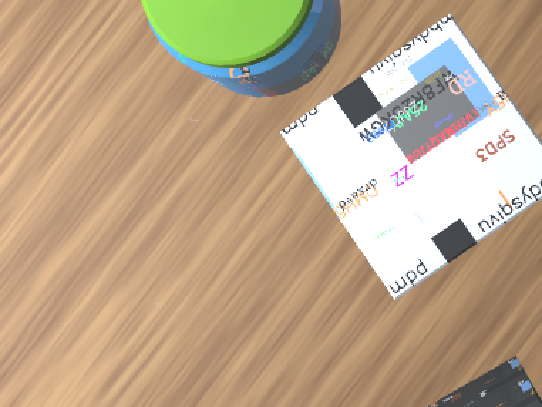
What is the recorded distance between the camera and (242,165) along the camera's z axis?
0.606 m

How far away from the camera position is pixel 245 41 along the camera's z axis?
1.610 ft

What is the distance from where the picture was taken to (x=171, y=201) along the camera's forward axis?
61.1 cm

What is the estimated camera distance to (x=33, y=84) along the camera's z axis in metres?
0.621

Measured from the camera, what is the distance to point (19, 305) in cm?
62.1

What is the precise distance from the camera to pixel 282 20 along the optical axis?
48.9 cm

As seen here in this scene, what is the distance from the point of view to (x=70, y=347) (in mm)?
617

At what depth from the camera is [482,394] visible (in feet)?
1.740

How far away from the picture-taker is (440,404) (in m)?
0.572
